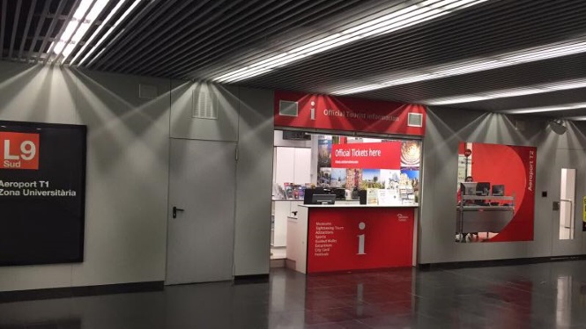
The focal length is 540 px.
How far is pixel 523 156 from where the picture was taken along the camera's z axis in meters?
11.2

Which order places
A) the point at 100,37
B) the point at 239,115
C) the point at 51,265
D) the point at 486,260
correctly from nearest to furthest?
1. the point at 100,37
2. the point at 51,265
3. the point at 239,115
4. the point at 486,260

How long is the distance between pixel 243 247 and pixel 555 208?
23.0 feet

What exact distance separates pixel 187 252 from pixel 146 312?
1.68 m

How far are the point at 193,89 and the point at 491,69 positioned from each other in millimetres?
4080

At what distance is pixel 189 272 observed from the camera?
7.88 meters

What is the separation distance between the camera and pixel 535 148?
1120cm

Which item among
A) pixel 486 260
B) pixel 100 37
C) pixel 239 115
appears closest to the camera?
pixel 100 37

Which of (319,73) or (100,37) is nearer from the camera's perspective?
(100,37)

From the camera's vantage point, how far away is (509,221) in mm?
11023

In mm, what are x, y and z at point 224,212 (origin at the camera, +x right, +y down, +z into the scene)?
(-1033, 721, 8141)

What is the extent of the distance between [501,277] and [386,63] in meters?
4.92

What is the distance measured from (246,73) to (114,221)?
2679 millimetres

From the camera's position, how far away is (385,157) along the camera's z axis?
35.1 feet

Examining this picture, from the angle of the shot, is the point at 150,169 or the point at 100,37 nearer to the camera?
the point at 100,37

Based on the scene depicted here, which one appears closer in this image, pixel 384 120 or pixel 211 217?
pixel 211 217

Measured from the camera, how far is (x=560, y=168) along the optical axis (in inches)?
454

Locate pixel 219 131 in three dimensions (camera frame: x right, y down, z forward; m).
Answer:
(-1.09, -0.49, 8.10)

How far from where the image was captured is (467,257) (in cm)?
1038

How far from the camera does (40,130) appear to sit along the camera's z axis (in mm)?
6906

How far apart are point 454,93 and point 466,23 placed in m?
3.89

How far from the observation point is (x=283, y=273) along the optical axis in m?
8.95

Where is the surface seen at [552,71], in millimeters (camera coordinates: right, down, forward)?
(3102, -1113, 6488)
